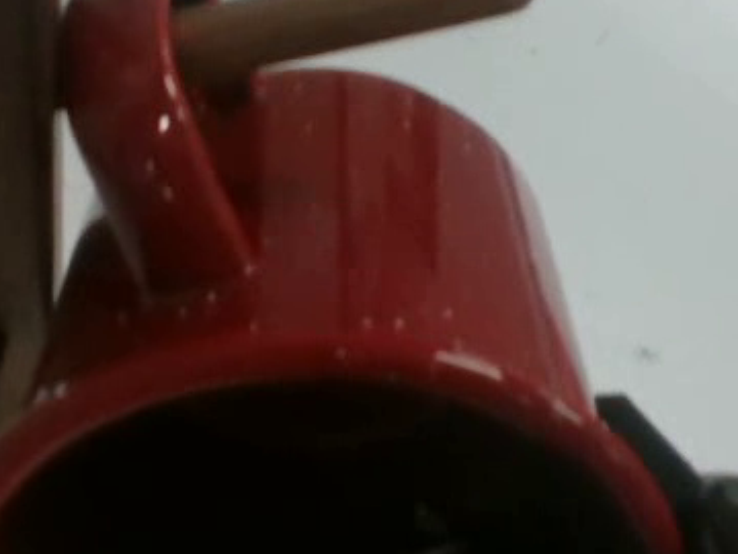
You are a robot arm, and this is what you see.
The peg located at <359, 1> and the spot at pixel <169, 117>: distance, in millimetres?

27 mm.

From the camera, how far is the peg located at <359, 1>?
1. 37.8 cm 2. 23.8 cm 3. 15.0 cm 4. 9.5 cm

3

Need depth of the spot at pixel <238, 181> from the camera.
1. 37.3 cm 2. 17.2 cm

2

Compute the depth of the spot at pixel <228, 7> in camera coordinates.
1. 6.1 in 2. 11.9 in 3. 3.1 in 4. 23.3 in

1

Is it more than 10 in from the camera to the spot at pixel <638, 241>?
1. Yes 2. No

1

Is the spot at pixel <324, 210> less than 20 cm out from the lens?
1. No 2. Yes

2

